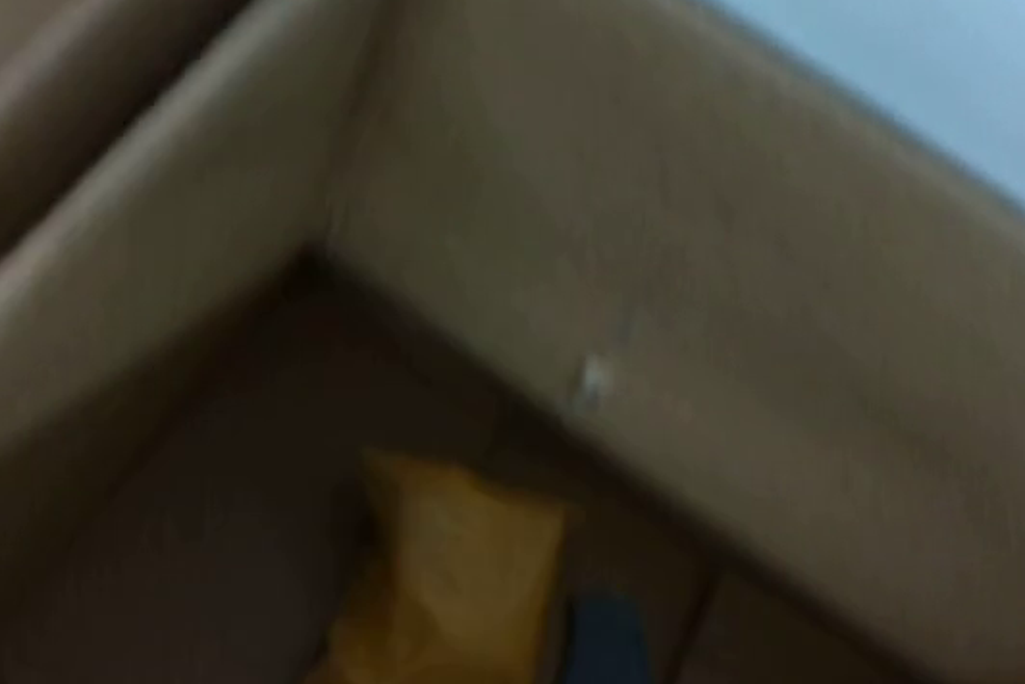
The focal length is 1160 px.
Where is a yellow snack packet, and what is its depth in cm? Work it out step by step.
Position in the image: (434, 615)
Edges: (349, 592), (541, 655)
Apparent size = sqrt((541 - 349)**2 + (655 - 592)**2) = 202 px
Actual size ~ 5.9 cm
Distance = focal length * actual size / apparent size = 1160 * 5.9 / 202 = 33.9 cm
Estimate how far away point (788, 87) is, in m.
0.225
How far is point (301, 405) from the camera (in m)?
0.368
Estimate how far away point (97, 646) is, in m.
0.331
